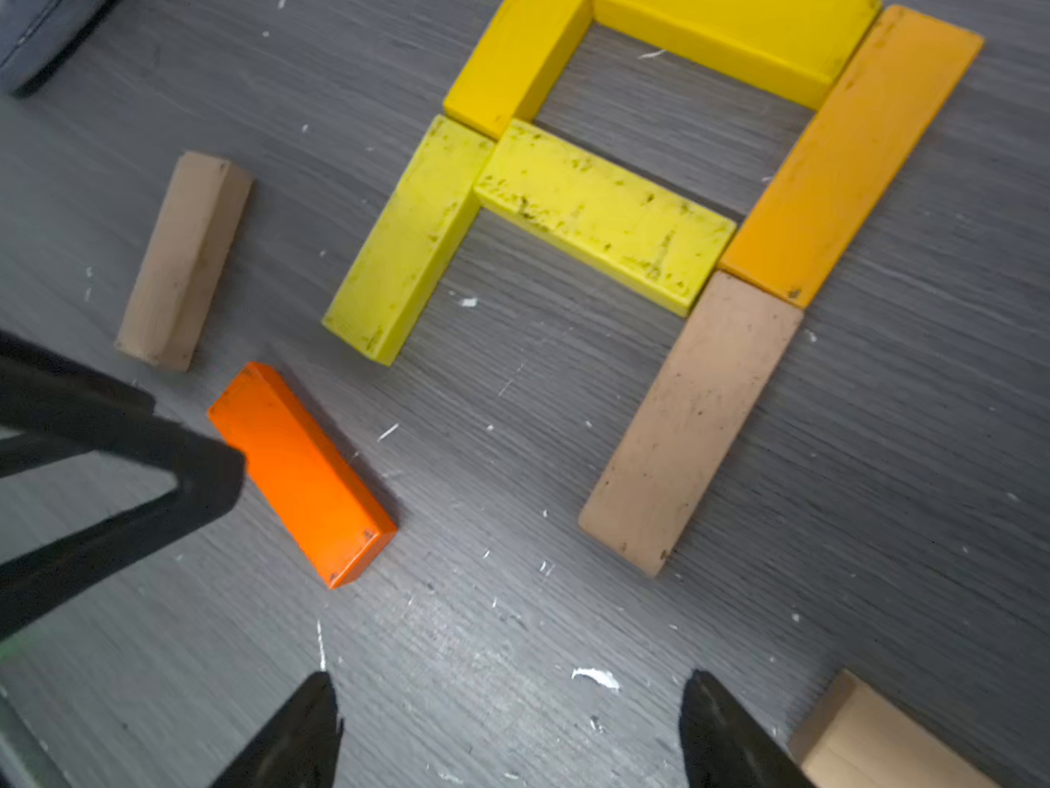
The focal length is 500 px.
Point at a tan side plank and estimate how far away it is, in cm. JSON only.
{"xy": [691, 421], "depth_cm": 15.7}
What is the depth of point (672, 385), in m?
0.16
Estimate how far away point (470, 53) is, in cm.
21.3
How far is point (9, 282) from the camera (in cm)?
27.7
